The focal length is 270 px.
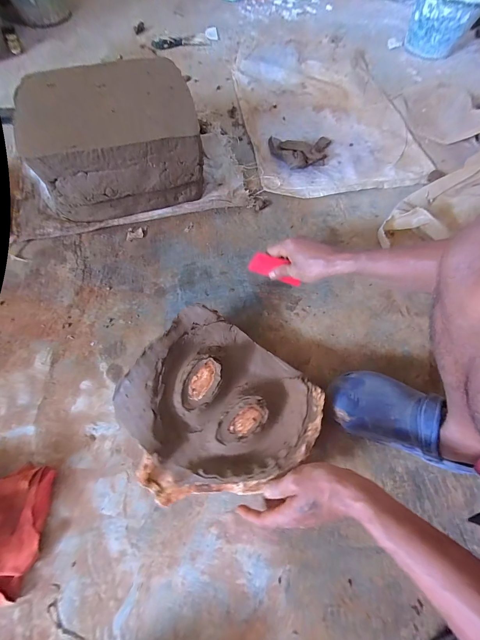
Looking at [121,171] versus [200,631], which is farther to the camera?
[121,171]

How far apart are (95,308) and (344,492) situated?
511 mm

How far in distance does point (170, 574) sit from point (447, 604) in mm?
332

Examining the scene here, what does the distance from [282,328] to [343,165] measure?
1.621 feet

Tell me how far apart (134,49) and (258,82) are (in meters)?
0.439

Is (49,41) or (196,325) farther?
(49,41)

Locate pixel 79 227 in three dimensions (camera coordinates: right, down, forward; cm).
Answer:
(-35.2, -20.3, 59.6)

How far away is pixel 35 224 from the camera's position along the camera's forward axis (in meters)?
0.587

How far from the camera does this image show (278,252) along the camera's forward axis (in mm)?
493

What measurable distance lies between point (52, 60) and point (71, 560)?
1.274 m

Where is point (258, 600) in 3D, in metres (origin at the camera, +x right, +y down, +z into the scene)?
(0.026, 0.388, 0.377)

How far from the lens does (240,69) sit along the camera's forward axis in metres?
0.849

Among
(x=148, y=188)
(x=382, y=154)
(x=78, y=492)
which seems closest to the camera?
(x=78, y=492)

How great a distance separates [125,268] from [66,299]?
0.126 metres

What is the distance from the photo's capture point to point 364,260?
417 millimetres

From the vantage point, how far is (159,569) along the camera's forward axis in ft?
1.261

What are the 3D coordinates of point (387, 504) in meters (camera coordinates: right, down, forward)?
(0.165, 0.207, 0.306)

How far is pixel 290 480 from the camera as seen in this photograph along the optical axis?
337 mm

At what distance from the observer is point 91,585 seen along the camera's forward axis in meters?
0.375

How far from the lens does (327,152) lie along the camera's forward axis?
2.399 ft

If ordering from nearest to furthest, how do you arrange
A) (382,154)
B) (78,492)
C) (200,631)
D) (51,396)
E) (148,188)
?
(200,631), (78,492), (51,396), (148,188), (382,154)

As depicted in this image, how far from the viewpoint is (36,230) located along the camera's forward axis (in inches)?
22.97

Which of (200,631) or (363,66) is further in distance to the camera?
(363,66)
